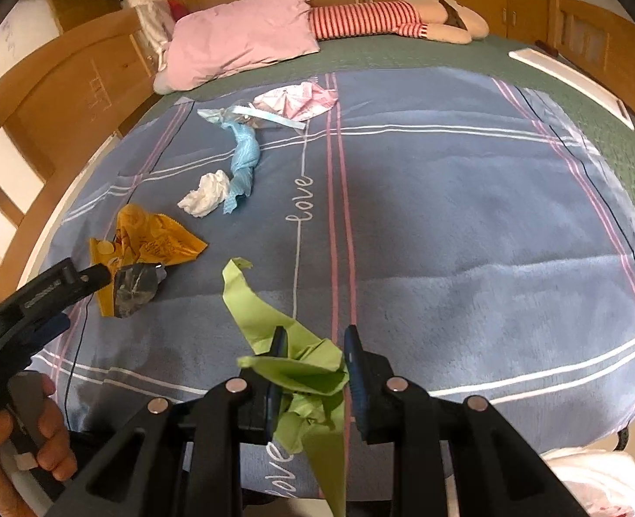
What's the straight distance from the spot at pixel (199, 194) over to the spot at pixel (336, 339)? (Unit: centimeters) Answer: 20.9 cm
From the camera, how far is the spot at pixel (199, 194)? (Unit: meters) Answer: 0.268 m
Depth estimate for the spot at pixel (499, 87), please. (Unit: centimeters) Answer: 34.8 cm
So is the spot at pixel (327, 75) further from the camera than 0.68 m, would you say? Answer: no
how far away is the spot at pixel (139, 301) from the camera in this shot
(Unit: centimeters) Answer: 20.4 cm
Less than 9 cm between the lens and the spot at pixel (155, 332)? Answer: no
